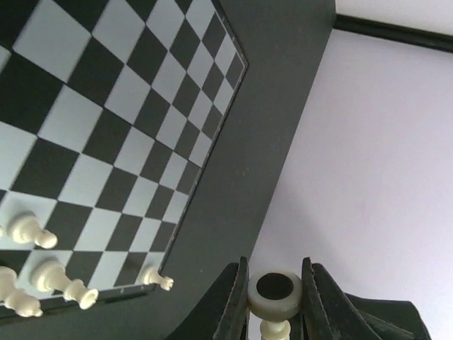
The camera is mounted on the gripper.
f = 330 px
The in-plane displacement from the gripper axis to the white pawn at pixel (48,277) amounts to 6 inches left and 3 inches down.
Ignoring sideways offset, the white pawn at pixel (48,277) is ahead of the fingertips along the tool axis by 3 inches.
